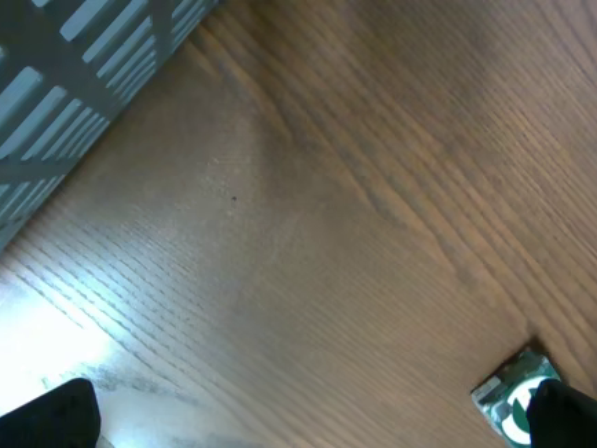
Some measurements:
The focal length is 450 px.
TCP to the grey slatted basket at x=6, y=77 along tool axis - 4.7 cm
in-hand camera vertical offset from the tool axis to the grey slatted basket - up: 6.2 cm
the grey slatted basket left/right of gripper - left
